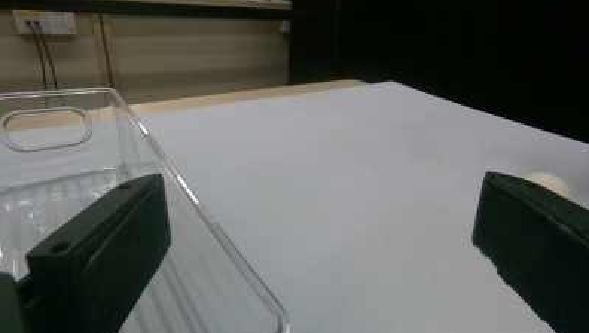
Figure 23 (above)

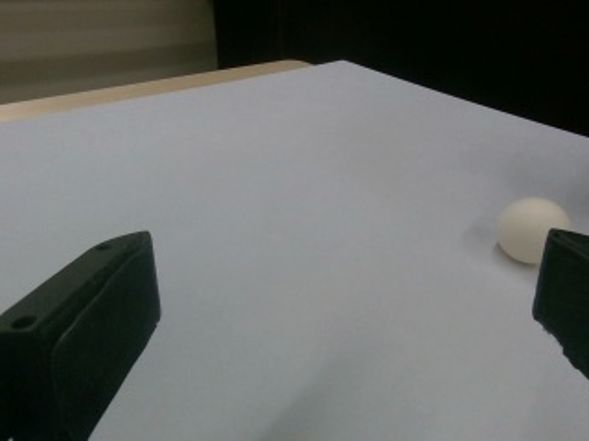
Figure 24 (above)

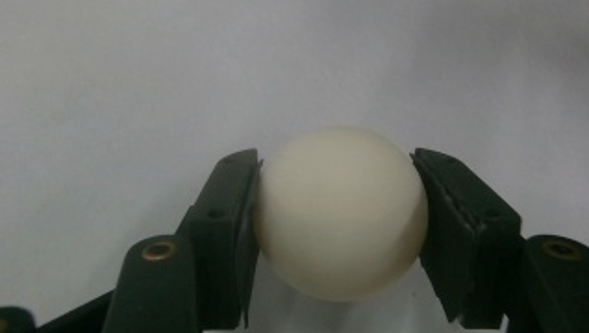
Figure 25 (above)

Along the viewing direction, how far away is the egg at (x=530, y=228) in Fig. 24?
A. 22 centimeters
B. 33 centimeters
A
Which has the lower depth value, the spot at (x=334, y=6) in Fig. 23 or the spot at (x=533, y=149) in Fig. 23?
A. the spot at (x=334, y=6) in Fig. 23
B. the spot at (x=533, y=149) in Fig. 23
B
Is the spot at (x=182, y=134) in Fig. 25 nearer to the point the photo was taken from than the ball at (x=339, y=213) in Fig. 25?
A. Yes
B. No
B
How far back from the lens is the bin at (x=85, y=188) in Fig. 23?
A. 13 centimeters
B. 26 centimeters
B
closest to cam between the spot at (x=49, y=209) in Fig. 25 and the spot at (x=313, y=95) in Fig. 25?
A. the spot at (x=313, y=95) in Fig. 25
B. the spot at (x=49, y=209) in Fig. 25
B
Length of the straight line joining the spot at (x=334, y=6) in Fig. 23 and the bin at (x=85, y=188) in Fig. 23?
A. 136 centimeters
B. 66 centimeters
A
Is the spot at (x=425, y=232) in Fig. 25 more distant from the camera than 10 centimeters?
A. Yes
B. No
B
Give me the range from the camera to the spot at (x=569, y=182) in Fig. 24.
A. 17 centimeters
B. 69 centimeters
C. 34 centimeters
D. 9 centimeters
C
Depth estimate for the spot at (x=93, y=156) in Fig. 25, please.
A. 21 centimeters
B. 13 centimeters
B
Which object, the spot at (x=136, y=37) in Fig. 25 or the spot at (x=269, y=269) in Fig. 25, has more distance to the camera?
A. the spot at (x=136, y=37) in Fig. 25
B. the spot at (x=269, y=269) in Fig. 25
A
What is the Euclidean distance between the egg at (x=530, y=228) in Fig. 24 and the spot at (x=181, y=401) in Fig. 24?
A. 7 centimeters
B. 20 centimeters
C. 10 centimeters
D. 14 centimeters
B
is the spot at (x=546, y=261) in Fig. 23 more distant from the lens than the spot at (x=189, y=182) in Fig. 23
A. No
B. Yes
A
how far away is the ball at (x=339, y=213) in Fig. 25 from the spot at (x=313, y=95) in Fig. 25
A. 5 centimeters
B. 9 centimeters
B
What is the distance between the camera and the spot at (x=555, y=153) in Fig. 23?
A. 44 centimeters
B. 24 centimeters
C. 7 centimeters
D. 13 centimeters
A
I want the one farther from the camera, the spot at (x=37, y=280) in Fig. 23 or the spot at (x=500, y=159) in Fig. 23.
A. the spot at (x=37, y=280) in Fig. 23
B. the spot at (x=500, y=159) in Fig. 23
B
